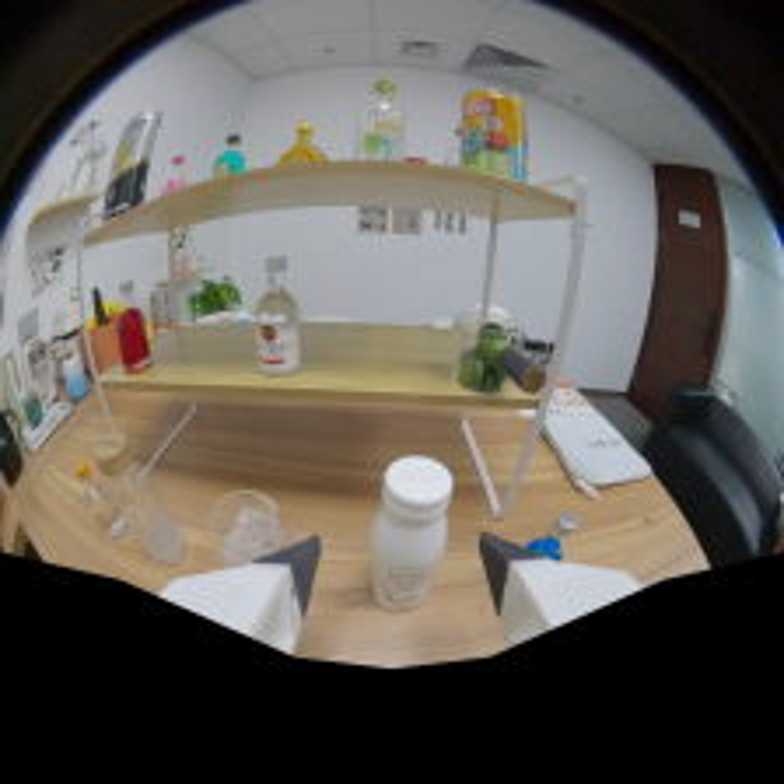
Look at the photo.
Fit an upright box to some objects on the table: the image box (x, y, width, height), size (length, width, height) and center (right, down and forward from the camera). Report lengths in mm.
1. white plastic bottle: [371, 455, 81, 157], [44, 39, 154], [7, 119, 194] mm

